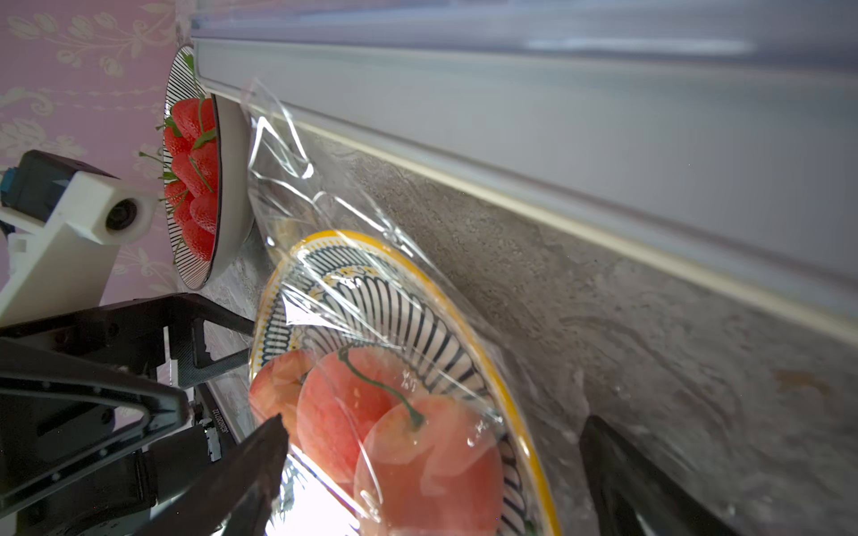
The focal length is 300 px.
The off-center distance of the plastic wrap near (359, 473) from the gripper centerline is 23 millimeters to the left.
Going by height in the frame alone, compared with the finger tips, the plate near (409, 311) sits higher.
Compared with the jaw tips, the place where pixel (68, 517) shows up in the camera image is lower.
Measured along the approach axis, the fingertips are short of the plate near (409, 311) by 44 millimeters.
